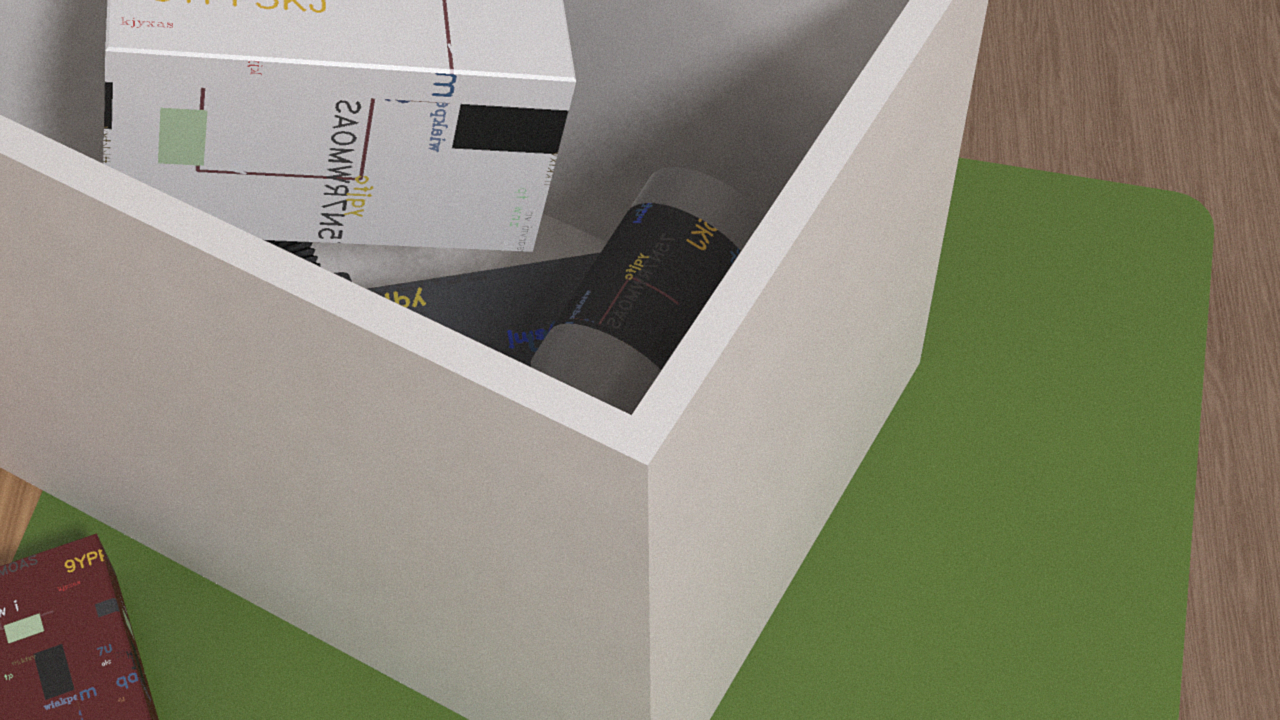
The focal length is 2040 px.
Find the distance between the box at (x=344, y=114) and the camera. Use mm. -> 582
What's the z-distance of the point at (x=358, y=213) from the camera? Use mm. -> 615
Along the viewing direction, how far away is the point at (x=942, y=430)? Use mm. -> 731
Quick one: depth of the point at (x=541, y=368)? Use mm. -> 612
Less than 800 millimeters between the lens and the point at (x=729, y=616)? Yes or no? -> yes
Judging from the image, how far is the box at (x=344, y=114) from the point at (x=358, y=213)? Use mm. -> 42
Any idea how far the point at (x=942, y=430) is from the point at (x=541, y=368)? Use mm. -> 184
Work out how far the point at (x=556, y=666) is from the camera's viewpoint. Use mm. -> 594
